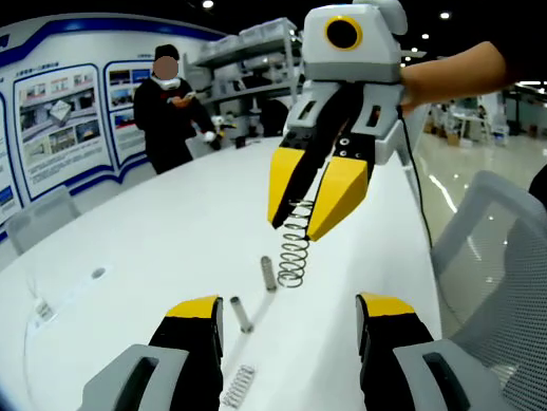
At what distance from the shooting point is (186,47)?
221.1 cm

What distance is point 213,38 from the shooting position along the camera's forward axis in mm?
2596

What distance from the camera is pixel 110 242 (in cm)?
48.1

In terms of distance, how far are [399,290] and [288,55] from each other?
219.4 cm

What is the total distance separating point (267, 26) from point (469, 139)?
4525 millimetres

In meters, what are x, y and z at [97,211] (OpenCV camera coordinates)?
(-0.738, 0.040, 0.725)

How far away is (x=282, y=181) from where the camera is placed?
0.410 feet

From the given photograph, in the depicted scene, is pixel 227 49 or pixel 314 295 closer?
pixel 314 295

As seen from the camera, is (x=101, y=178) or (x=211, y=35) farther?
(x=211, y=35)

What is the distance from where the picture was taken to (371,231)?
39.4 centimetres

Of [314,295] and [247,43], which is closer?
[314,295]

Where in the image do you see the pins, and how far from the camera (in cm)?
(242, 313), 22.8 cm

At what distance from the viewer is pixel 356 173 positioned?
0.11 m

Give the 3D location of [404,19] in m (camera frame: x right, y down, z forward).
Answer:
(0.099, -0.140, 0.103)

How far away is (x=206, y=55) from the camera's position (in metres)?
2.27

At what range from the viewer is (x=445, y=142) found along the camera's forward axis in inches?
148.18

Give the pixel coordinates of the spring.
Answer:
[293, 246]

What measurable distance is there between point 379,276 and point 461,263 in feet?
0.42

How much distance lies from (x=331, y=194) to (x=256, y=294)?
0.24 m
